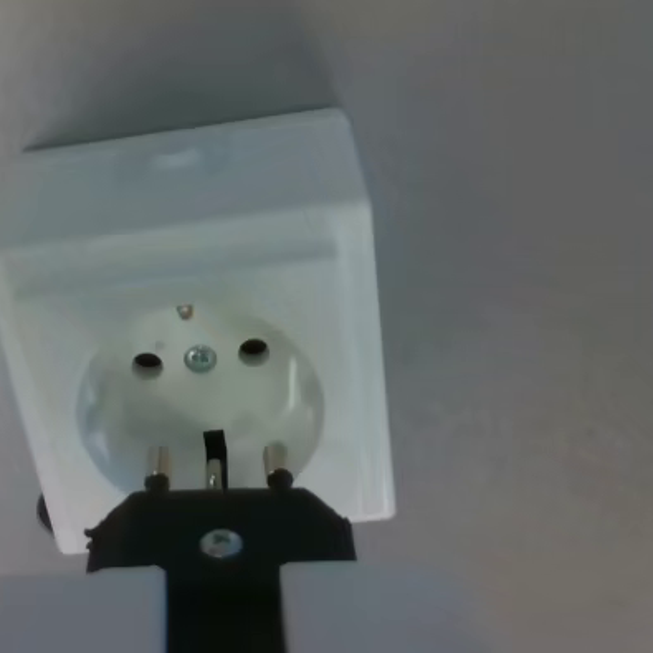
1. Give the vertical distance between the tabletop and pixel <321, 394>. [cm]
4.9
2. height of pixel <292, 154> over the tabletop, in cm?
2.2
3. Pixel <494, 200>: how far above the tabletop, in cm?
0.0
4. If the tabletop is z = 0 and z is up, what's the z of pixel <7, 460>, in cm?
0.0
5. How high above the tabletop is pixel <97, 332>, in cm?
5.0
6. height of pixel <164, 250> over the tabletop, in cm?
4.7
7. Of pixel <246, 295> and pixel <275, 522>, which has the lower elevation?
pixel <246, 295>
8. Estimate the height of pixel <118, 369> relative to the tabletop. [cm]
3.7
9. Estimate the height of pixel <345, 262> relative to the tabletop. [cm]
4.8
